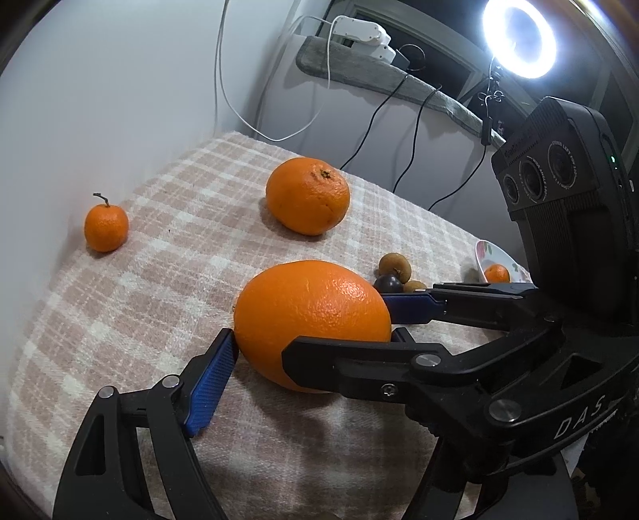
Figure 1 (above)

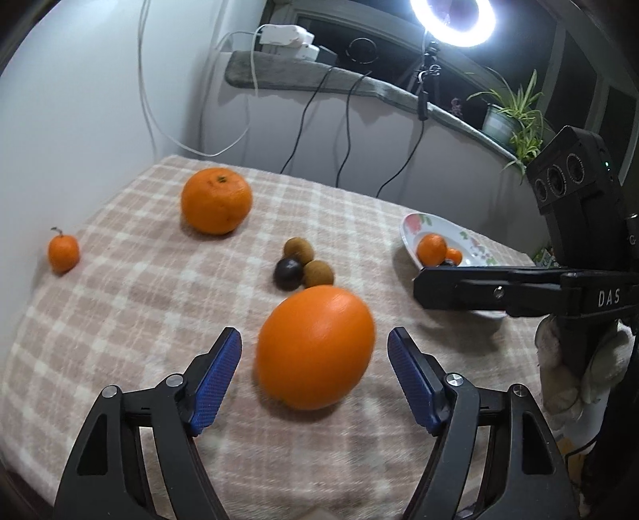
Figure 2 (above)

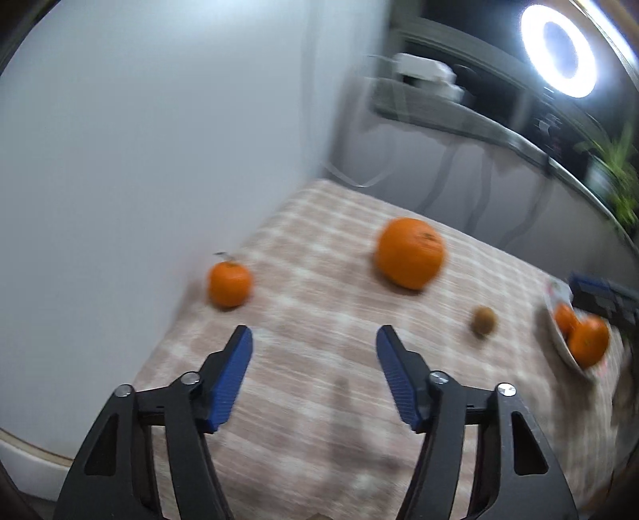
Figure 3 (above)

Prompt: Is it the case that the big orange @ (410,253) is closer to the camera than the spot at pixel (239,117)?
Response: No

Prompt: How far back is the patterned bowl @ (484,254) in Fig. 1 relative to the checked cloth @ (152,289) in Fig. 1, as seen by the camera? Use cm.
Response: 15.1

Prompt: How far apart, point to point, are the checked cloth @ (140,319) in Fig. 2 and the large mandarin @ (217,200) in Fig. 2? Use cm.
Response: 11.9

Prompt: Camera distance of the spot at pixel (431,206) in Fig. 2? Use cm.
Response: 58.1

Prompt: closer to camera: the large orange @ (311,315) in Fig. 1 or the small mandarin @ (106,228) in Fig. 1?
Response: large orange

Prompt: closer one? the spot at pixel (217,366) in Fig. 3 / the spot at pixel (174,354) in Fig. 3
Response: spot at pixel (217,366) in Fig. 3

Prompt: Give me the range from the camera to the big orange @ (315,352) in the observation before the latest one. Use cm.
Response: 10.8

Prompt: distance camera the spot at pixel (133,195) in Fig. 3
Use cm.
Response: 9.7

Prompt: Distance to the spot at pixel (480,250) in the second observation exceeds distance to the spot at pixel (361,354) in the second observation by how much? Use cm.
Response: 18.2

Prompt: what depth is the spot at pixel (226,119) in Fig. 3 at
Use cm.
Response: 14.1

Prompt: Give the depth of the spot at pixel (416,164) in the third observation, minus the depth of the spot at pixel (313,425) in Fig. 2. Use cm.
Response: 33.1

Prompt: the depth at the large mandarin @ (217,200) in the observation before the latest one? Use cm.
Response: 19.9

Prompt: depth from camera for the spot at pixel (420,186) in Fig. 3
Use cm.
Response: 48.3

